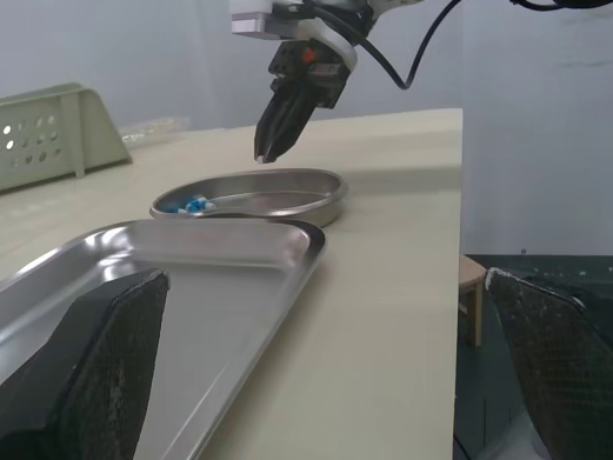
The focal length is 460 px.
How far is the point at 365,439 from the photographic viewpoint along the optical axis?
180 millimetres

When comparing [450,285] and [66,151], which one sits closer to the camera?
[450,285]

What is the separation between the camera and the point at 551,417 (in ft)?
0.265

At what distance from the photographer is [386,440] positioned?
0.585 feet

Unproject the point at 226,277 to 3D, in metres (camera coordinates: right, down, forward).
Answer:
(-0.055, 0.032, 0.316)

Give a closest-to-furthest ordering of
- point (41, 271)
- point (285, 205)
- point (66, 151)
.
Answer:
point (41, 271)
point (285, 205)
point (66, 151)

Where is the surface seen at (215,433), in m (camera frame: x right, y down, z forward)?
(-0.038, 0.085, 0.190)

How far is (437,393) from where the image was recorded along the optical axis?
19.8cm

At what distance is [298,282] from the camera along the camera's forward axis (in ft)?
0.815

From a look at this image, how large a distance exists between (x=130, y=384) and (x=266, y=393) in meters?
0.142

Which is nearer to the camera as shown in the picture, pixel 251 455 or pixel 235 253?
pixel 251 455

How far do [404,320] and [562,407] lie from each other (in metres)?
0.172

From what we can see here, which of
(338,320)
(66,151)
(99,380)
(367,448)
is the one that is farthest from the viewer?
(66,151)

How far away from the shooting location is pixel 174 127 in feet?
2.668

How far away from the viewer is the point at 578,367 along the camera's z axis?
0.073 metres

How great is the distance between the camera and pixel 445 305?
0.256 meters

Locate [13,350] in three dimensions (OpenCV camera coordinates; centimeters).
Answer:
(-17.5, 7.2, 26.6)

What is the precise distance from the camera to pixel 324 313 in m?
0.262

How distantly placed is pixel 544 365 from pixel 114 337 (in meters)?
0.074

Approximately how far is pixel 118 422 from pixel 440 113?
695 mm

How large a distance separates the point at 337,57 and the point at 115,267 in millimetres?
243

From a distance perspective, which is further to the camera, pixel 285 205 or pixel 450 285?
pixel 285 205
